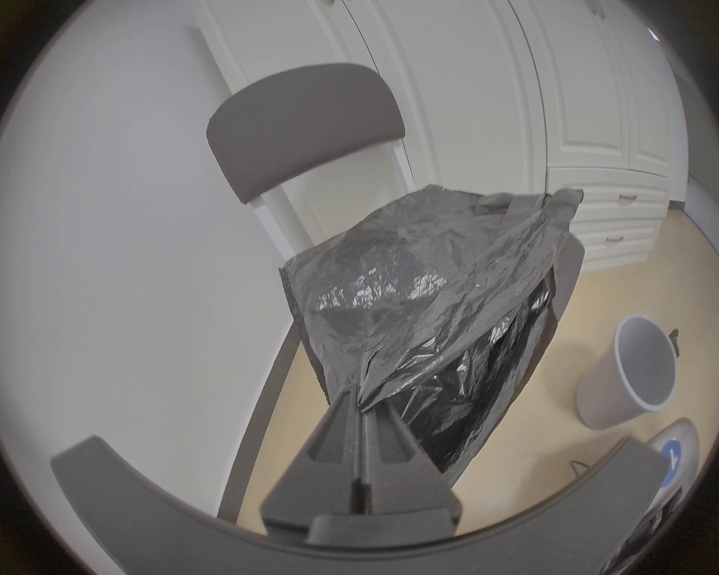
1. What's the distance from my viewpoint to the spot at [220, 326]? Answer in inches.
Approximately 21.2 inches.
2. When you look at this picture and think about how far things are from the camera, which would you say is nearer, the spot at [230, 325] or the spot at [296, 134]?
The spot at [296, 134].
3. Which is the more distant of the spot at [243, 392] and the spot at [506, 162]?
The spot at [243, 392].
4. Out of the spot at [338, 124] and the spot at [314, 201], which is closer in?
The spot at [338, 124].
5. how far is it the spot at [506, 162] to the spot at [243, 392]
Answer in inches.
Approximately 42.3 inches.
